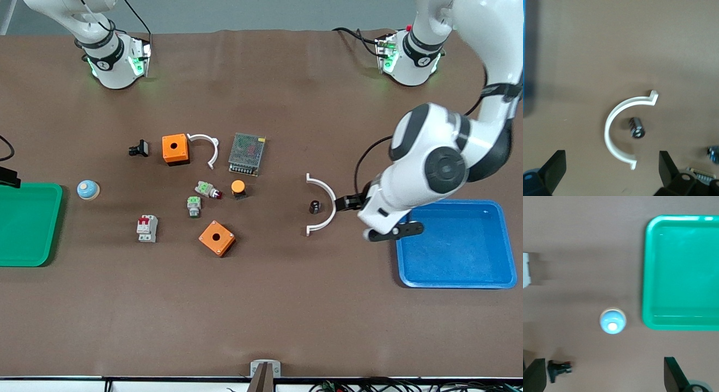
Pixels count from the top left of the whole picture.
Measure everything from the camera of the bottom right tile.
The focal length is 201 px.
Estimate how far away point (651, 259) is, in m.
0.45
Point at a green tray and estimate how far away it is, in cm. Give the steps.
Pixel: (713, 324)
Edges: (712, 330), (712, 215)
Apparent span = 330 - 215 = 115 px
Real span ≈ 26.7 cm
Depth = focal length × real span / apparent span = 201 × 26.7 / 115 = 46.7 cm
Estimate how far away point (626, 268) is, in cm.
47.6
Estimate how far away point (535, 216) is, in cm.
44.6
